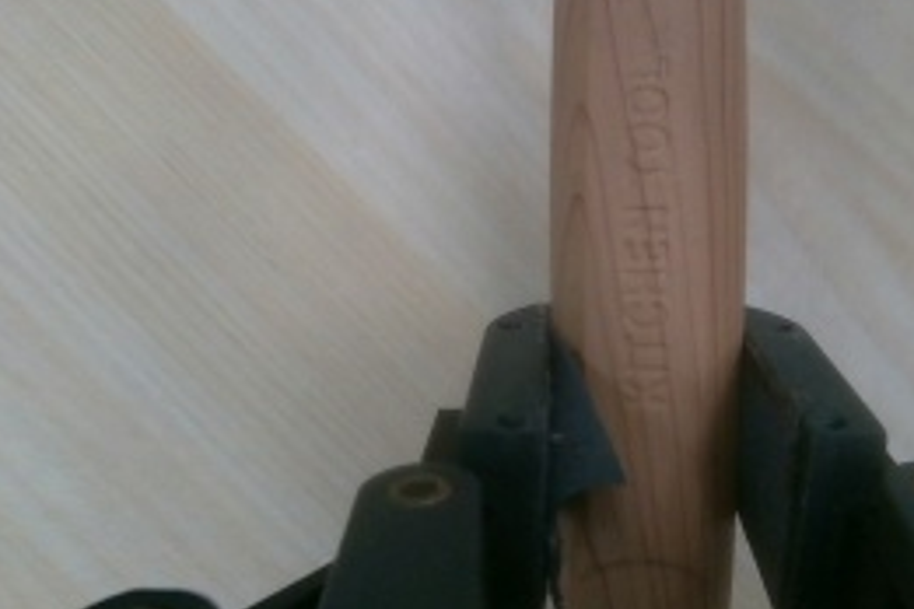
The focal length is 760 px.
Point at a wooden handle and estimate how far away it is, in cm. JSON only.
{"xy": [649, 246], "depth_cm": 8.7}
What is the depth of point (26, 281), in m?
0.143
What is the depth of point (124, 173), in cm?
14.5
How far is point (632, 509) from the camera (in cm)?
9.1
